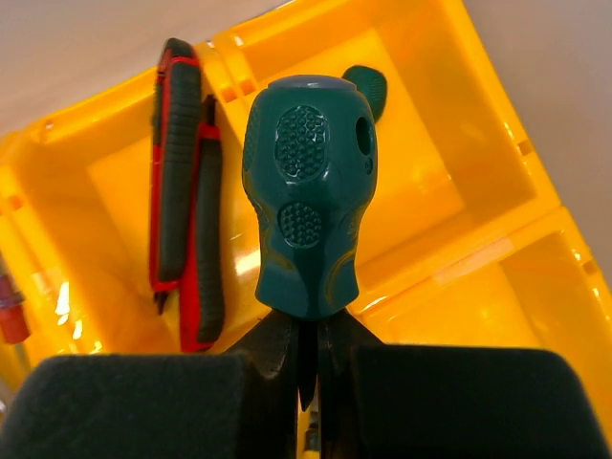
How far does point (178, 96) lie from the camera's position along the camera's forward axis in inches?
7.18

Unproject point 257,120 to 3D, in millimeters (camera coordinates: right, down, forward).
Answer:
(-13, -27, 91)

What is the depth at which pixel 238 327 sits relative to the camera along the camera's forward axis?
244mm

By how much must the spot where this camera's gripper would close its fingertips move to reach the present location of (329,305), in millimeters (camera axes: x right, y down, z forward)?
(7, -4, -50)

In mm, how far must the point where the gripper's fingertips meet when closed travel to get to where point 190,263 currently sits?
96

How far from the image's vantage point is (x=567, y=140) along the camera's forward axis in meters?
0.236

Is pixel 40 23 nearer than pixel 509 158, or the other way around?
pixel 509 158

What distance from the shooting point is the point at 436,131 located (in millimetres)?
250

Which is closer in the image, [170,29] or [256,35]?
[256,35]

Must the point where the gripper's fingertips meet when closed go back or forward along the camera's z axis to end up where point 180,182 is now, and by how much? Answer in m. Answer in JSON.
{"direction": "forward", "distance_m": 0.052}

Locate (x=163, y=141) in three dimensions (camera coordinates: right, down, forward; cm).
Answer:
(-7.7, -4.7, 19.5)

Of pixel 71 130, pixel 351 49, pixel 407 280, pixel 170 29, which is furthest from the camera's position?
pixel 351 49

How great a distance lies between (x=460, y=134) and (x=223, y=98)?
0.141 meters

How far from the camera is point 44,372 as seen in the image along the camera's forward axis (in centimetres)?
3.4

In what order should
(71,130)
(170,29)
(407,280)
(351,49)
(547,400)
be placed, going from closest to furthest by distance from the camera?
1. (547,400)
2. (407,280)
3. (71,130)
4. (170,29)
5. (351,49)

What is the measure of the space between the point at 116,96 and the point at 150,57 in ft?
0.127

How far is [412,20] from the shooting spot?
0.717 ft

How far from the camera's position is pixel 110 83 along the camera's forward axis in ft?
0.762

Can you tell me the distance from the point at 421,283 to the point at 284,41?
16.2cm

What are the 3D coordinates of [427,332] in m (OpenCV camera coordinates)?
(0.081, 0.070, 0.260)

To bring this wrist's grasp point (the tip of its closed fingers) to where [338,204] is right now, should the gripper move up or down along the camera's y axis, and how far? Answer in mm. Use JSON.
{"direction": "up", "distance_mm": 30}

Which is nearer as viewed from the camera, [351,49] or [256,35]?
[256,35]

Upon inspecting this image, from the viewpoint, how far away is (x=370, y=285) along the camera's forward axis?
0.187m

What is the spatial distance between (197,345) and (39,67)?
0.638 feet

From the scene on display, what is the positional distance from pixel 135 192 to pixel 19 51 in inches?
4.19

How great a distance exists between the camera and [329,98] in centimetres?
8.7

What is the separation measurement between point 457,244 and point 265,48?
0.156 metres
